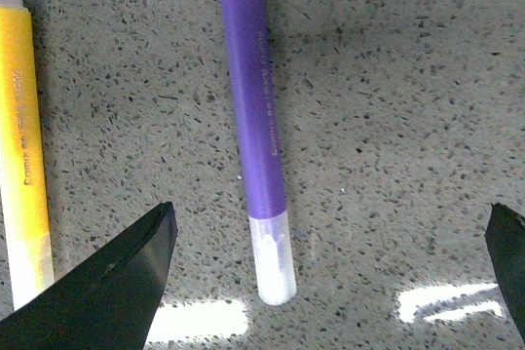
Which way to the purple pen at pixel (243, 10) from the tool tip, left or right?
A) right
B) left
B
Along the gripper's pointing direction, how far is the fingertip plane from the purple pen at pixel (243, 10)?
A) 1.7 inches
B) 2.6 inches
B
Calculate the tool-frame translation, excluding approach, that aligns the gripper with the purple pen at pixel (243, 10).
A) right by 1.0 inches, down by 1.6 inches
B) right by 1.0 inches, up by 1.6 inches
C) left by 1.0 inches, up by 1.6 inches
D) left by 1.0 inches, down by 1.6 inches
C
